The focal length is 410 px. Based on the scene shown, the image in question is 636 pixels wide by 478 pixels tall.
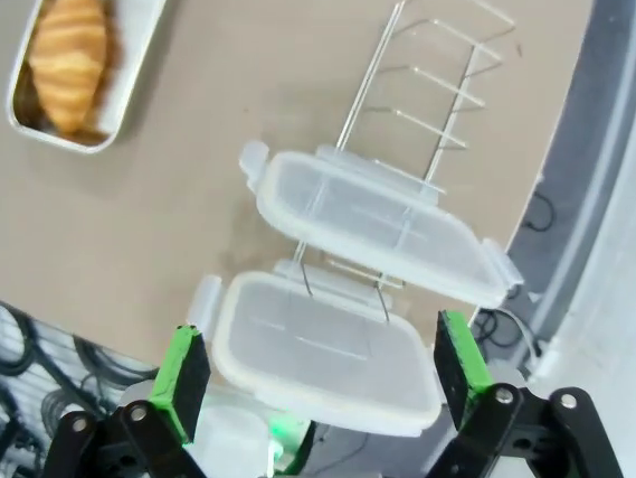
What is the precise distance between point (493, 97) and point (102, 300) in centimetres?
46.3

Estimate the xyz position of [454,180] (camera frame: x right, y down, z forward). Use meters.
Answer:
(0.137, -0.059, 0.392)

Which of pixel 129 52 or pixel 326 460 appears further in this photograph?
pixel 326 460

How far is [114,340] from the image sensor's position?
399 mm

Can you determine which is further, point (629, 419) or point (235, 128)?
point (629, 419)

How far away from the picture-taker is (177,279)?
0.387m

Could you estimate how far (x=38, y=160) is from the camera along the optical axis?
350 mm

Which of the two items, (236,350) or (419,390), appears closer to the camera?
(236,350)

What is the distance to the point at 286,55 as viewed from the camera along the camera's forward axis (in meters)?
0.348

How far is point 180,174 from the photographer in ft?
1.199

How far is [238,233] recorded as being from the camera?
382 millimetres

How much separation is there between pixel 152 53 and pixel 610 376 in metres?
1.577

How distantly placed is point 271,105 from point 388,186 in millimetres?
132

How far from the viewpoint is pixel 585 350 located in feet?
4.192

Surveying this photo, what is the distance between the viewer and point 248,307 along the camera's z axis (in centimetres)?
34.1

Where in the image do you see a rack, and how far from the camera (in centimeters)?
(415, 72), 36.2 centimeters

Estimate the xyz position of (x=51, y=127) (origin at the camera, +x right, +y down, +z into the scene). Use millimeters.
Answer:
(-267, -111, 335)

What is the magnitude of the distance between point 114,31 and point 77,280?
259mm
